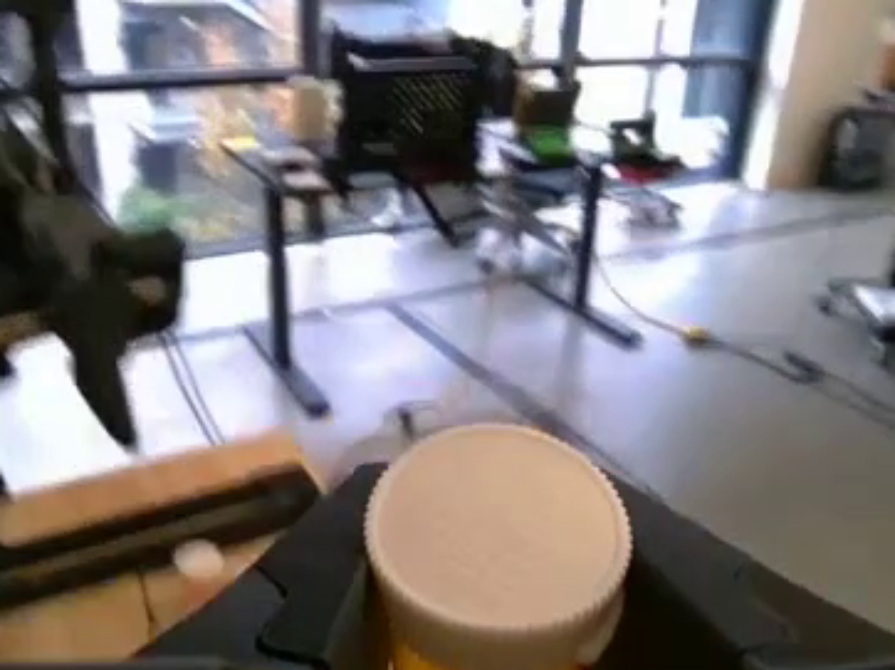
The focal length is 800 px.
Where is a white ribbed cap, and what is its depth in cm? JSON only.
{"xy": [498, 559], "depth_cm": 7.6}
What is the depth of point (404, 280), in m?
3.746
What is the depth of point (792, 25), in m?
4.716
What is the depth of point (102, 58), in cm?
343.0
